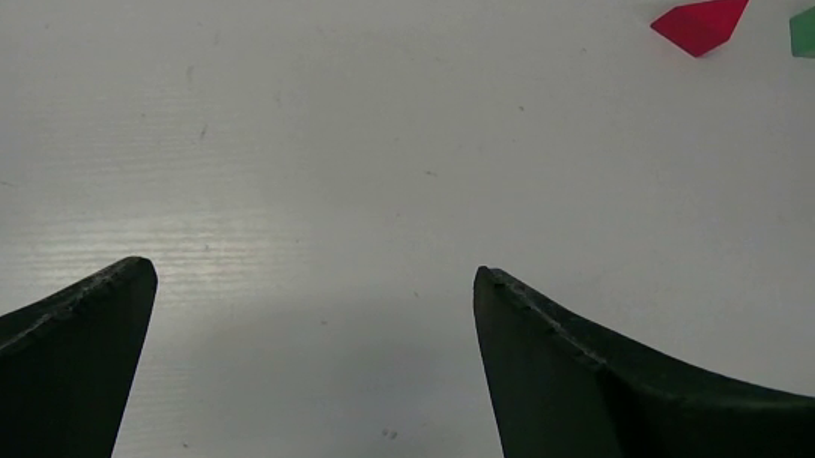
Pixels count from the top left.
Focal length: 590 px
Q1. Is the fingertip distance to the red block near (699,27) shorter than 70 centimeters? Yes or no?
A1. Yes.

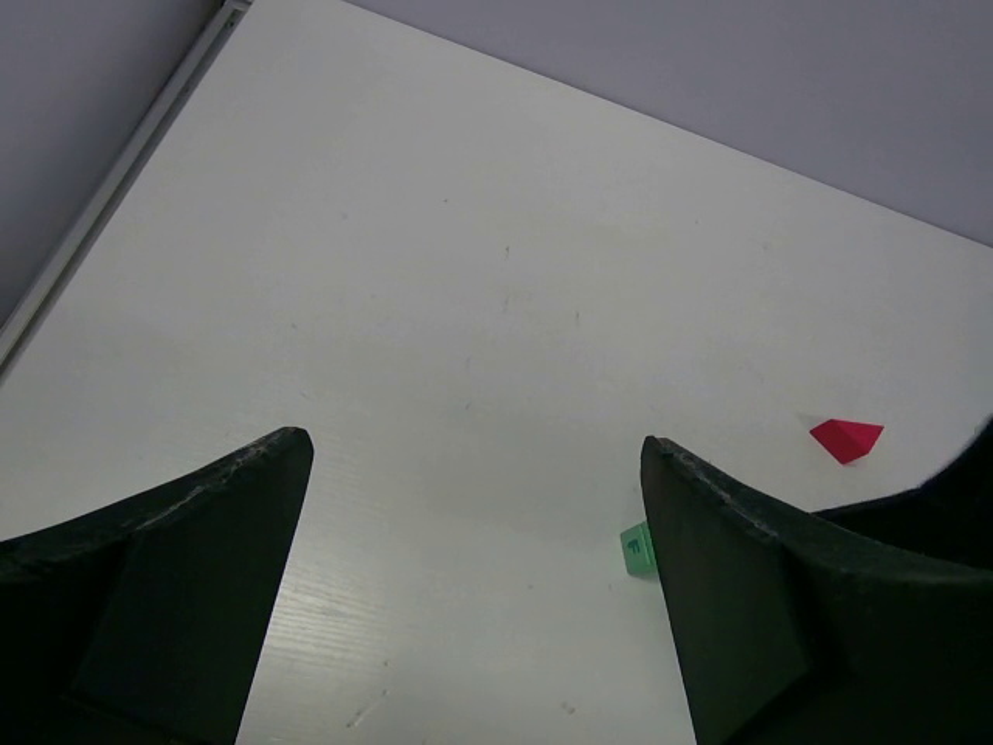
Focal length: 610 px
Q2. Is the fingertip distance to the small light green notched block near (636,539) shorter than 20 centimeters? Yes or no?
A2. No.

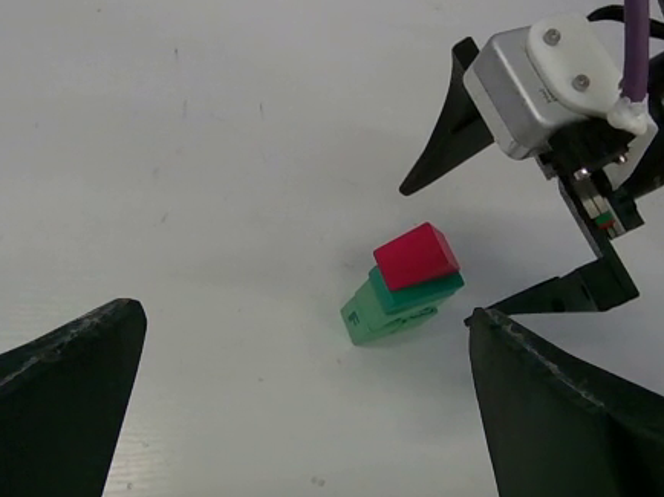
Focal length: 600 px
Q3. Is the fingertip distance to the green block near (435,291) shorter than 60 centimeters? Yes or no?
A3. Yes.

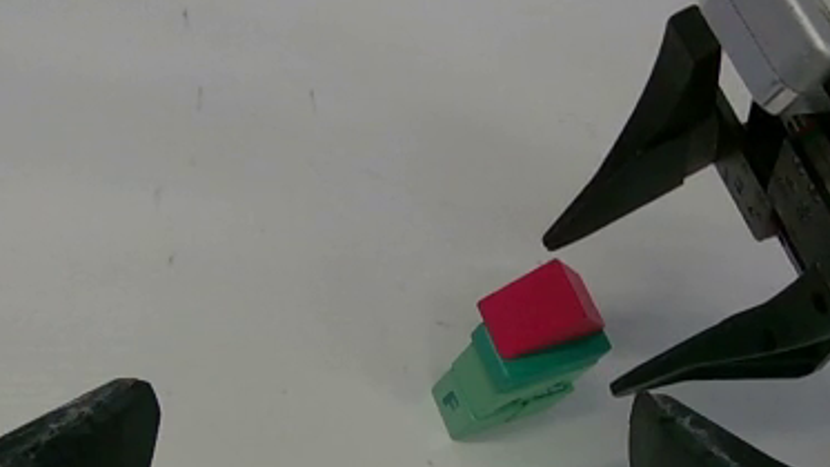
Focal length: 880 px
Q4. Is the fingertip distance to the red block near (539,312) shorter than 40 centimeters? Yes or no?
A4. Yes.

